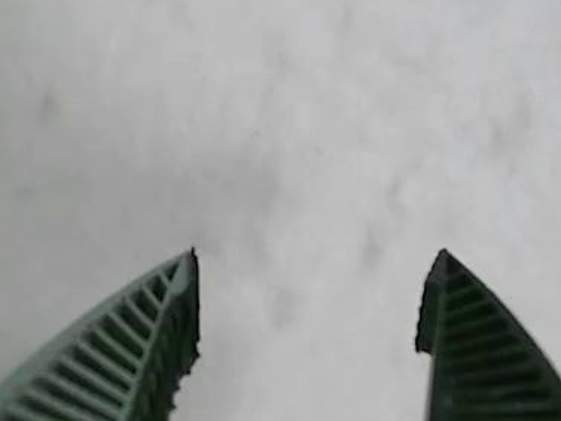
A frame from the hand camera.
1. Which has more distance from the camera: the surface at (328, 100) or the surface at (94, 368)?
The surface at (328, 100)
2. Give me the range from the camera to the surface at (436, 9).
18.3 cm
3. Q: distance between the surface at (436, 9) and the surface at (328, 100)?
3.9 cm
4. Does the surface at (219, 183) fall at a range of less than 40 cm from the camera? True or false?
True
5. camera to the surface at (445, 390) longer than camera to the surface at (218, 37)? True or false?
False
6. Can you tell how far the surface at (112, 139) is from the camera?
18.1 cm
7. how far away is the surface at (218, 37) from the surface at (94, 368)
11.1 cm
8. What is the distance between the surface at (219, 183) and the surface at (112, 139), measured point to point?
3.2 cm
